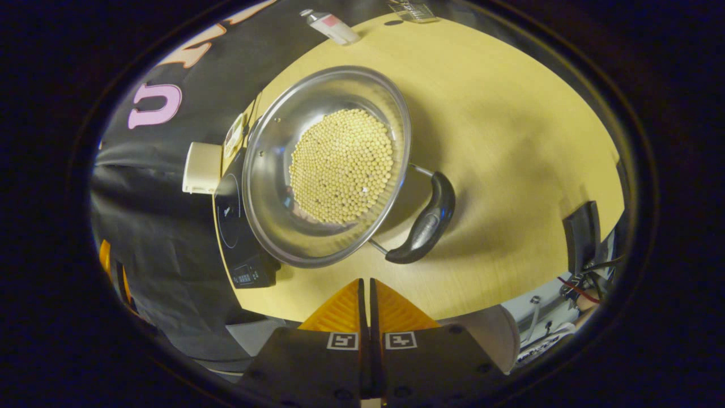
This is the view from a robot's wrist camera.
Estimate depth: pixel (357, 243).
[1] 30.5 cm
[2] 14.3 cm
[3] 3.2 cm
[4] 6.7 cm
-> [2]
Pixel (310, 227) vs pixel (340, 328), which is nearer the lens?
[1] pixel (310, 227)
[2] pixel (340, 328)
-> [2]
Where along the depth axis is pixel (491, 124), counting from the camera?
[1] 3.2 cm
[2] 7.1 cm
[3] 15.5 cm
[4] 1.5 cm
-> [3]
